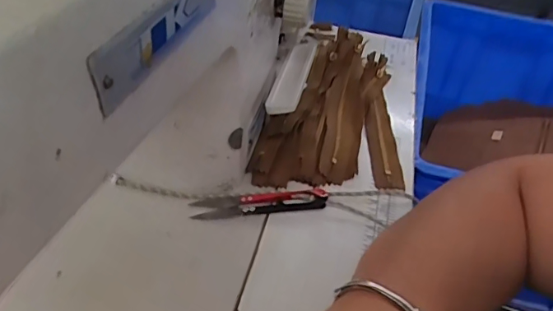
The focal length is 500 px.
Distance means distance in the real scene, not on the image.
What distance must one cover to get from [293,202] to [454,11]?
68.1cm

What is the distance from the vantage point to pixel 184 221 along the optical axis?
0.378 metres

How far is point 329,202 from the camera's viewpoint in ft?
1.298

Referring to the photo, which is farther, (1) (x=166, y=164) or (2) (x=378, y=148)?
(2) (x=378, y=148)

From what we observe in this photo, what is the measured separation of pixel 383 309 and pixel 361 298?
14 millimetres

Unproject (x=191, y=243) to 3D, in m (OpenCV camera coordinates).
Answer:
(-0.061, 0.064, 0.362)

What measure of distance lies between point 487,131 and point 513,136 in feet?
0.139

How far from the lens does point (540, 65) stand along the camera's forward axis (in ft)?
2.904

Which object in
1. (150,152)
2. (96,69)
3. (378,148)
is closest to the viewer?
(96,69)

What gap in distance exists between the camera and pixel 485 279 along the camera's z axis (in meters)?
0.302

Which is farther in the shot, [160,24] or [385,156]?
[385,156]

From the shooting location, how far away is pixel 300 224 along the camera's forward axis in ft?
1.257

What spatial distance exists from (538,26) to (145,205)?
802 millimetres

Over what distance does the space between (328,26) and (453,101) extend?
1.722 feet

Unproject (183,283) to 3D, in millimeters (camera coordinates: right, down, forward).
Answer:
(-63, 86, 336)

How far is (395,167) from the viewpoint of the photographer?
44.5 centimetres

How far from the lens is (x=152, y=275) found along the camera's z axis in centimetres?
34.0

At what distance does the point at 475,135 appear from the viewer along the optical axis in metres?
0.825

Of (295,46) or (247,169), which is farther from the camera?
(295,46)

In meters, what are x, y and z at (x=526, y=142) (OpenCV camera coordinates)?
(0.414, -0.021, 0.832)

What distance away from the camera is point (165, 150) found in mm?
371

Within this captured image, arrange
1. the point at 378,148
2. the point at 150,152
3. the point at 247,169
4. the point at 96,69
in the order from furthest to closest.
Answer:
1. the point at 378,148
2. the point at 247,169
3. the point at 150,152
4. the point at 96,69

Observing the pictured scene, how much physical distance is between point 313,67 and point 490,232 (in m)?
0.259
